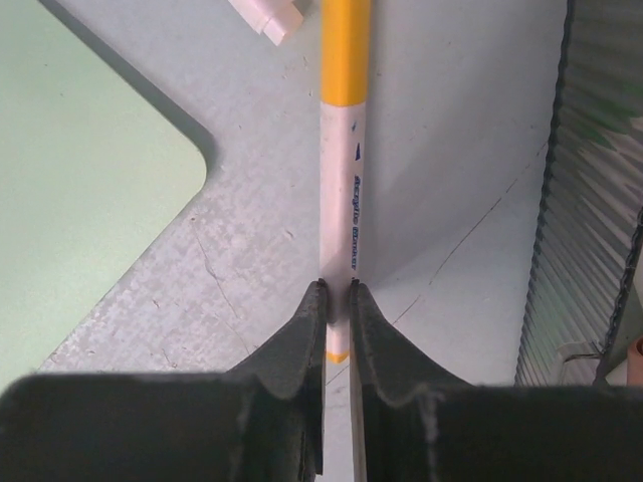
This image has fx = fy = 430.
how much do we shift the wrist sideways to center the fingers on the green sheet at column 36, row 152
About 0.095 m to the left, I think.
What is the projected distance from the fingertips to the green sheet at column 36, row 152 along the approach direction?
Estimated 0.026 m.
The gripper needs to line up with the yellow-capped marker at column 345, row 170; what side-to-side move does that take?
Probably 0.002 m to the right.
